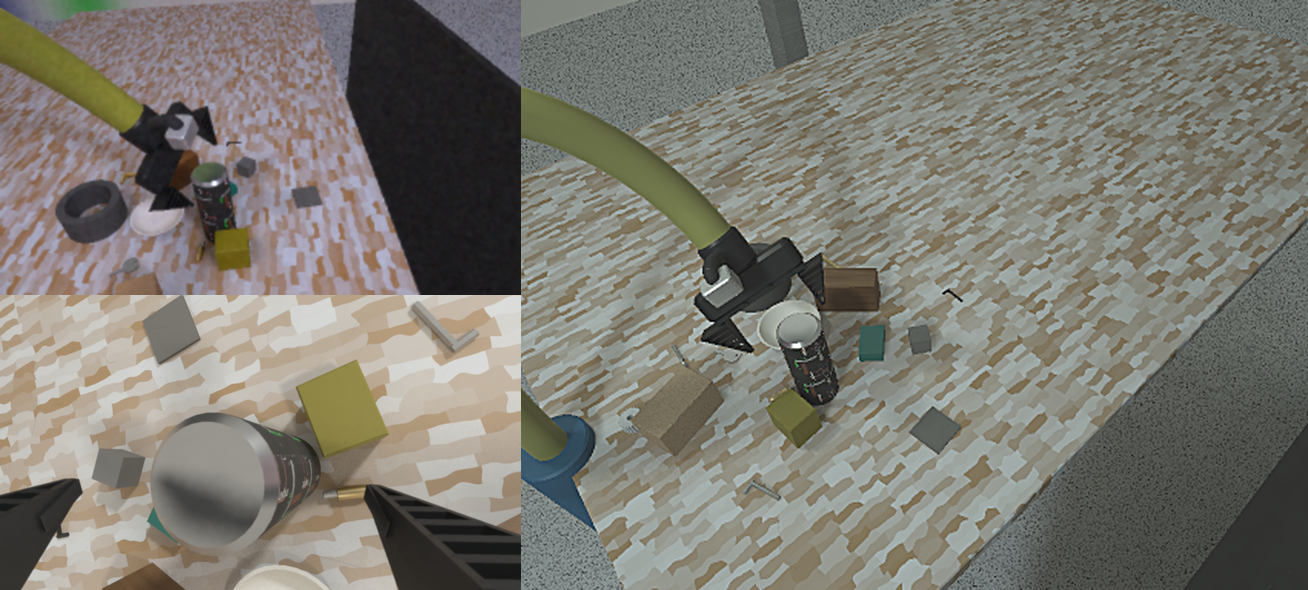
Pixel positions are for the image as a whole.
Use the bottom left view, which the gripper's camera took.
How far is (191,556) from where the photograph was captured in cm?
25.7

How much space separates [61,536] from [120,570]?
0.08 m

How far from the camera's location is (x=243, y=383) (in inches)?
9.80

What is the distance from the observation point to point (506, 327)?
0.19m

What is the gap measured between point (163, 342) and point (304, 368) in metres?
0.13

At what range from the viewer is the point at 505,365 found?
193mm

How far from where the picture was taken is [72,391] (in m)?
0.31

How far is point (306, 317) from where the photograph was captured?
23.5cm

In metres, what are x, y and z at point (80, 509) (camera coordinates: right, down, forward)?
(-0.179, 0.066, 0.297)

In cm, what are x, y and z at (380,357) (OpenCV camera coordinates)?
(8.7, -6.2, 21.7)

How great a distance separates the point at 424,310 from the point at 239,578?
241 millimetres

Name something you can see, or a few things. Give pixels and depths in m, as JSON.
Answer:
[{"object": "can", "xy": [228, 481], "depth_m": 0.104}, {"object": "tile", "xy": [171, 329], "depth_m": 0.269}, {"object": "block", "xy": [342, 410], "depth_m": 0.178}, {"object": "cube", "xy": [118, 468], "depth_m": 0.251}, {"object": "hex key", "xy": [443, 331], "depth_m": 0.200}, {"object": "plug", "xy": [346, 492], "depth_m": 0.210}]

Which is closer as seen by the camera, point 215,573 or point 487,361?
point 487,361

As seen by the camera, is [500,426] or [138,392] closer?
[500,426]

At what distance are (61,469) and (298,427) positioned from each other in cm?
25.1

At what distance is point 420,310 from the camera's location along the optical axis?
20.5 centimetres

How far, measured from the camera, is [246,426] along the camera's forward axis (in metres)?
0.11

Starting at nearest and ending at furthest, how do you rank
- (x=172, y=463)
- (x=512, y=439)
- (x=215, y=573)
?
(x=172, y=463) → (x=512, y=439) → (x=215, y=573)
